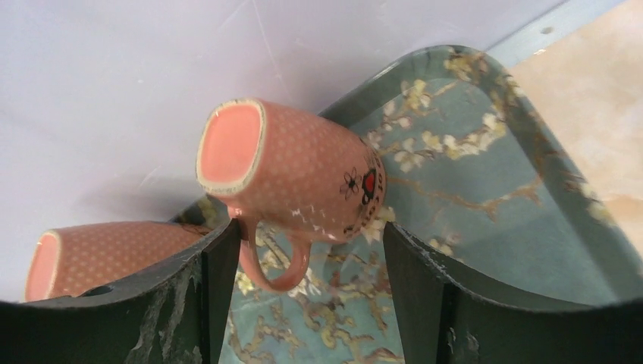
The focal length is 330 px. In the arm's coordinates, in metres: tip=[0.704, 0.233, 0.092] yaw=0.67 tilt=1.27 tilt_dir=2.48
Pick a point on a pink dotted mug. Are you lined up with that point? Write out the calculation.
Pink dotted mug: pixel (292, 171)
Spot straight below the gripper: (312, 229)
Offset right in the picture: about 0.009 m, after correcting for the viewing angle (in raw pixels, the point is left of the landing spot)
Offset up in the picture: about 0.020 m
Picture right, in the arm's axes = (cos(yaw), sin(yaw)) = (cos(0.67), sin(0.67)) = (0.784, 0.621)
Picture up, in the arm's axes = (-sin(yaw), cos(yaw)) = (-0.621, 0.784)
Move = offset right * picture right + offset up * picture up = 0.009 * (0.784, 0.621) + 0.020 * (-0.621, 0.784) = (-0.005, 0.021) m
New position = tip + move = (0.704, 0.233) + (-0.005, 0.021) = (0.699, 0.254) m
Length of the move = sqrt((-0.005)^2 + 0.021^2) = 0.022 m
Lined up (within 0.02 m)? 0.022 >= 0.02, so no
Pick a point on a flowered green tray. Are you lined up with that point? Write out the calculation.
Flowered green tray: pixel (485, 189)
Spot straight below the gripper: (312, 229)
Offset right in the picture: about 0.065 m
Offset up in the picture: about 0.021 m
Picture right, in the arm's axes = (cos(yaw), sin(yaw)) = (cos(0.67), sin(0.67)) = (0.784, 0.621)
Picture up, in the arm's axes = (-sin(yaw), cos(yaw)) = (-0.621, 0.784)
Move = offset right * picture right + offset up * picture up = 0.065 * (0.784, 0.621) + 0.021 * (-0.621, 0.784) = (0.038, 0.057) m
New position = tip + move = (0.704, 0.233) + (0.038, 0.057) = (0.742, 0.290) m
Length of the move = sqrt(0.038^2 + 0.057^2) = 0.069 m
Lined up (within 0.02 m)? 0.069 >= 0.02, so no
